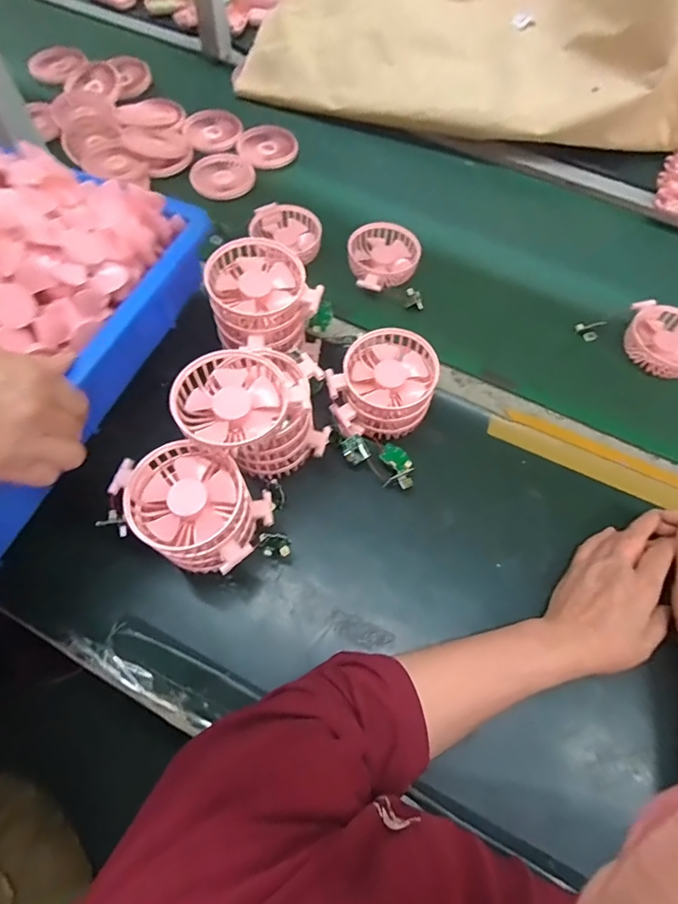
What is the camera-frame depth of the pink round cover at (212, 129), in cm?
73.3
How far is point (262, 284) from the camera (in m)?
0.440
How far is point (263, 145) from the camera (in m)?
0.713
